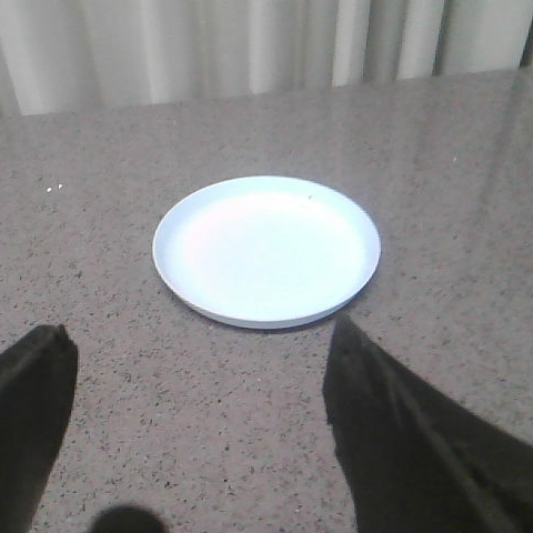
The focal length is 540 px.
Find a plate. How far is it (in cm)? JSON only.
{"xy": [263, 252], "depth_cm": 46.5}
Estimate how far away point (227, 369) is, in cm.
37.5
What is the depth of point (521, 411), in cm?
33.2
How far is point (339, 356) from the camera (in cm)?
10.5
